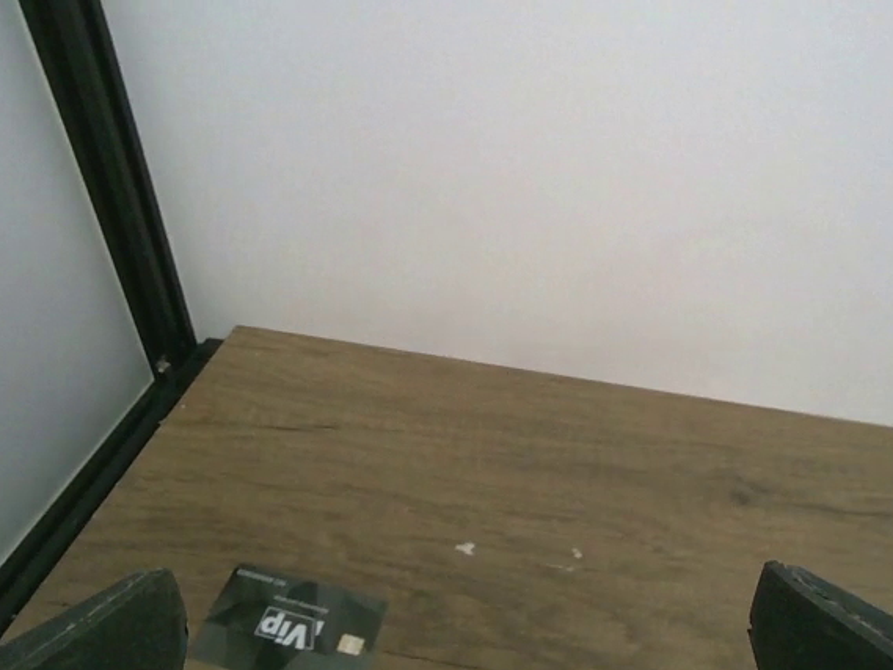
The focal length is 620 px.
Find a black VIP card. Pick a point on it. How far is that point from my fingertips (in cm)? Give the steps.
Where the fingertips would meet: pixel (468, 606), depth ≈ 9.5 cm
Black VIP card: pixel (298, 634), depth ≈ 30.5 cm
Forward = object depth − fingertip depth = 30.5 − 9.5 = 21.0 cm
Right of the fingertips ≈ -8.3 cm
Down from the fingertips ≈ 9.1 cm
Distance = √(forward² + right² + down²) = √(21.0² + (-8.3)² + 9.1²) = 24.3 cm
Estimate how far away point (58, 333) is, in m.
0.388
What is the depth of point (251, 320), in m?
0.484
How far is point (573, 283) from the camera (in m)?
0.411
